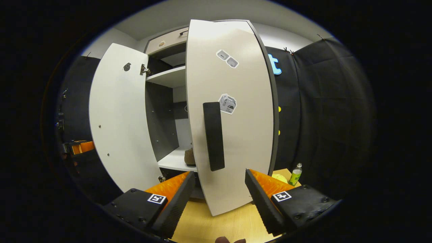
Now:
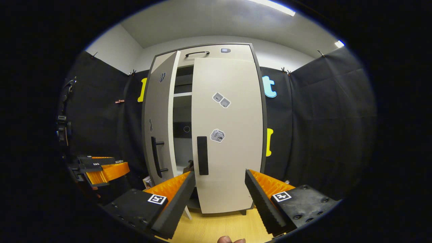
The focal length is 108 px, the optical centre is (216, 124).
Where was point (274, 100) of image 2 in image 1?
[279, 77]
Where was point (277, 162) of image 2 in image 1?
[287, 143]
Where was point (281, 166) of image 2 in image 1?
[291, 148]
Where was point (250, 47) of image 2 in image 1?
[248, 23]
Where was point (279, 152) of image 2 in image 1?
[288, 132]
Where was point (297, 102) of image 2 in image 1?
[303, 81]
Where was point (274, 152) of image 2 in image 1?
[283, 132]
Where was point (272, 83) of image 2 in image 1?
[275, 60]
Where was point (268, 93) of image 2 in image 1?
[272, 71]
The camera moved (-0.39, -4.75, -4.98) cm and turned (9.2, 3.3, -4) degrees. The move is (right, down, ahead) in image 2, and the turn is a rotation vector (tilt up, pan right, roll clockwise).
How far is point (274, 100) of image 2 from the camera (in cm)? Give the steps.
Same point in image 1: (279, 77)
Lens distortion: too large to triangulate
Depth by eye ≈ 107.2 cm
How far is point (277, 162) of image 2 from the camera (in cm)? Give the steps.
Same point in image 1: (287, 143)
Lens distortion: too large to triangulate
Depth by eye ≈ 105.2 cm
